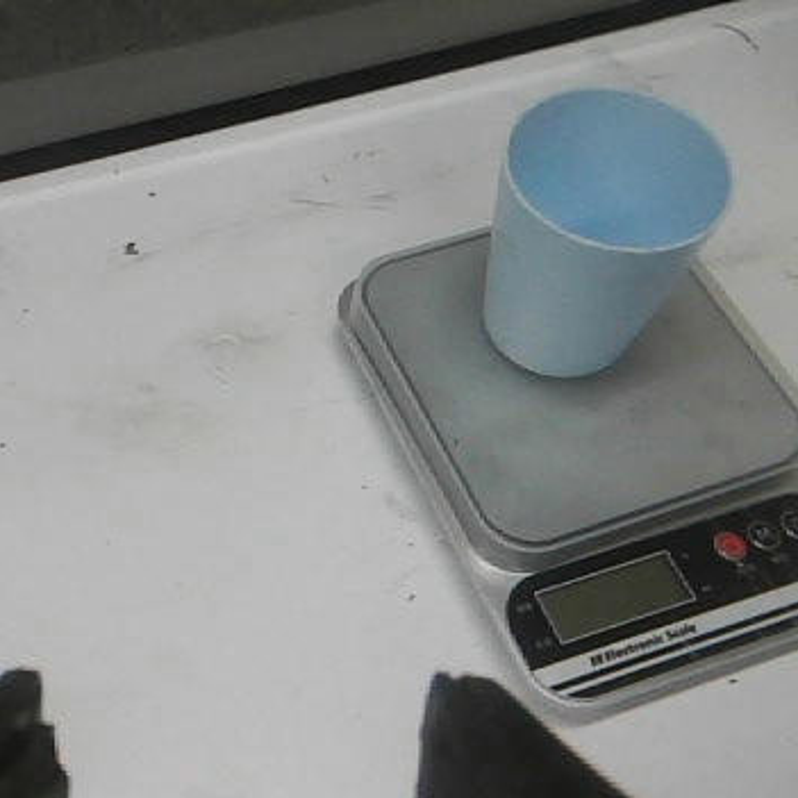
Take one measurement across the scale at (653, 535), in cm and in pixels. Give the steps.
Real size ~ 14.7 cm
Edge pixels: (447, 527), (773, 361)
Apparent size = sqrt((773 - 447)**2 + (527 - 361)**2) = 366 px
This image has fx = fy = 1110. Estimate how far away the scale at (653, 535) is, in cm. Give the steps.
Depth = focal length * real size / apparent size = 1110 * 14.7 / 366 = 44.6 cm
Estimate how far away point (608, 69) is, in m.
0.583
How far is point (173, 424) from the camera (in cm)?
45.7
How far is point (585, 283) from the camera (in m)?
0.367
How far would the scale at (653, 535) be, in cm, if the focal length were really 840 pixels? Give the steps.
Depth = focal length * real size / apparent size = 840 * 14.7 / 366 = 33.7 cm
